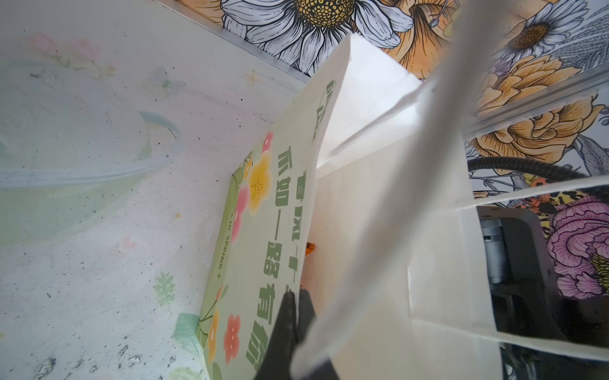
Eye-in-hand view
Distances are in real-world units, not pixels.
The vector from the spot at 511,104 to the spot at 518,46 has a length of 0.197m.
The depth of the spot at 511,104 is 0.562m.
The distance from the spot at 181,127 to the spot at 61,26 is 0.174m.
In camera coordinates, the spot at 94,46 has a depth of 0.284m.
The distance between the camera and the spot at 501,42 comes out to 0.420m.
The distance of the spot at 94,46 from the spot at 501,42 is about 0.692m.
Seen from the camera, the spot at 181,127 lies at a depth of 0.318m.
